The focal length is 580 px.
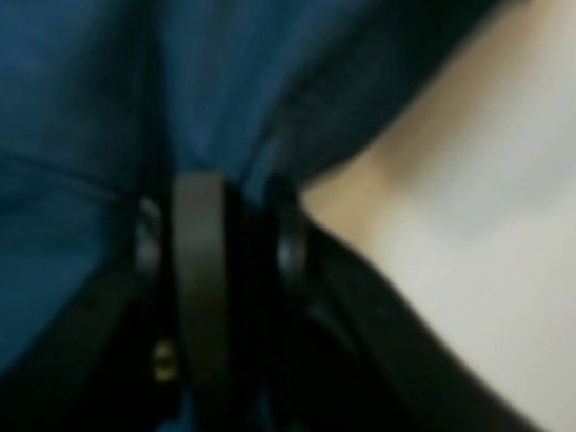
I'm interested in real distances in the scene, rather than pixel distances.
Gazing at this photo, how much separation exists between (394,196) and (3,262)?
8.9cm

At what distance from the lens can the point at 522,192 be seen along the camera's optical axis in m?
0.145

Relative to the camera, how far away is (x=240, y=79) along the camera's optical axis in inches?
4.67

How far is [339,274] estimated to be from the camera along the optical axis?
9.0 cm

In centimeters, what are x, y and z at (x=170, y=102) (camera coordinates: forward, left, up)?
(12.0, 2.5, 2.3)

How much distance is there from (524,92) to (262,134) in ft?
0.220

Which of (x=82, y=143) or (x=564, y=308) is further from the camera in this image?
(x=564, y=308)

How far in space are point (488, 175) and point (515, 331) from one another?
40 millimetres

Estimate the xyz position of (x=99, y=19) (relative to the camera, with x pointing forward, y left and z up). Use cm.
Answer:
(11.8, 3.9, 4.0)

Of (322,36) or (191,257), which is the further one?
(322,36)

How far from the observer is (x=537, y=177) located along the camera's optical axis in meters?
0.146

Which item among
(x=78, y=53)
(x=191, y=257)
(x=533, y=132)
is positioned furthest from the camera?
(x=533, y=132)

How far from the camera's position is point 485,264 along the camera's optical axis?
14.5cm

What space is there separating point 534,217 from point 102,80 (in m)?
0.106

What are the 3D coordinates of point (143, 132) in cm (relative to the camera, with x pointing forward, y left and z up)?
(12.0, 3.0, 1.7)

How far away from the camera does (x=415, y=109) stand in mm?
137

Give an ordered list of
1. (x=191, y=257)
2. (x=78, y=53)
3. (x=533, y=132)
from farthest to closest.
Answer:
(x=533, y=132) > (x=78, y=53) > (x=191, y=257)

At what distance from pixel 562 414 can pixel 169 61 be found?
132 mm

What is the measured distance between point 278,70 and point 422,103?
38 millimetres

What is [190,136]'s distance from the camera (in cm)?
11.9

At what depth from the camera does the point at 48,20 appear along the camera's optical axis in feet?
0.382

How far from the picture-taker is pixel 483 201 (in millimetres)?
143
